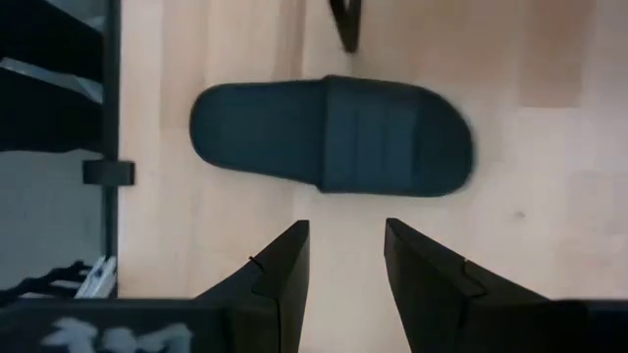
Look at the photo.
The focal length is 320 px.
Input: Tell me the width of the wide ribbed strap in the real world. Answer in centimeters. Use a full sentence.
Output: The breadth of the wide ribbed strap is about 6.7cm.
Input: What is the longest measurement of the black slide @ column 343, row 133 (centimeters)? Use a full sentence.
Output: The object referred to as the black slide @ column 343, row 133 is roughly 23.6cm long.
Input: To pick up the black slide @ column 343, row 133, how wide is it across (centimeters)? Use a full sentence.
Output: Edge to edge, the black slide @ column 343, row 133 spans 8.9cm.
